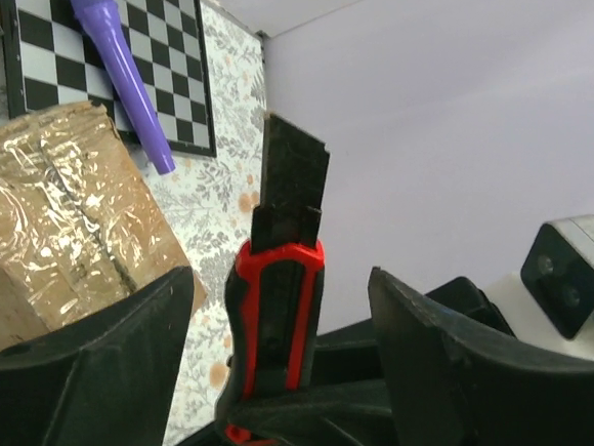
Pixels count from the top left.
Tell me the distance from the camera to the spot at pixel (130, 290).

254 mm

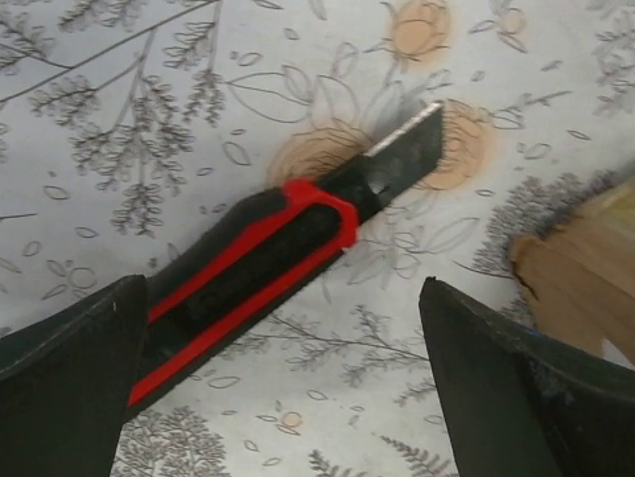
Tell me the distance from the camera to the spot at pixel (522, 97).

170 mm

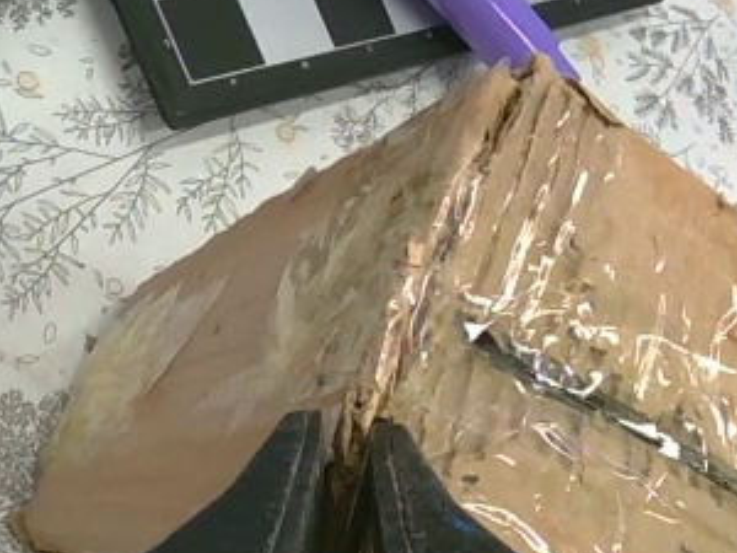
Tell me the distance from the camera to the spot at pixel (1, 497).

315 mm

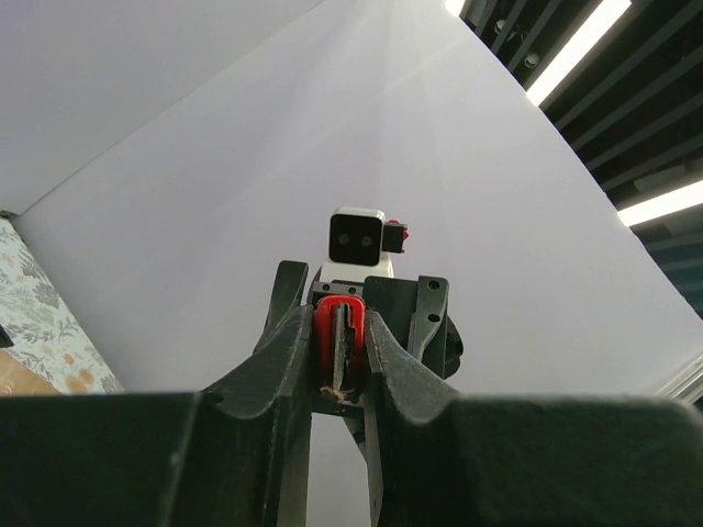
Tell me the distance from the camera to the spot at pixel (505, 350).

813 mm

